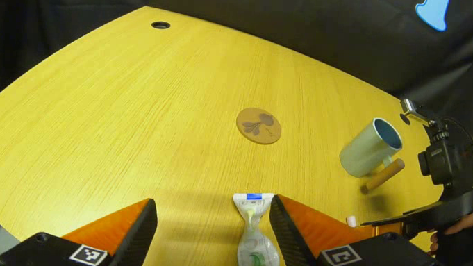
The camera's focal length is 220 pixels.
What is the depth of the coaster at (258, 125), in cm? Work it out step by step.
Real span ≈ 9.1 cm
Edge pixels: (237, 115), (280, 137)
Span in pixels = √((280 - 237)² + (137 - 115)²) = 48 px
Distance from the camera = focal length · real span / span in pixels = 220 · 9.1 / 48 = 41.7 cm
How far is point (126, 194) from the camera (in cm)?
24.6
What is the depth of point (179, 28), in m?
0.615
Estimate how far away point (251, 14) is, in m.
0.622
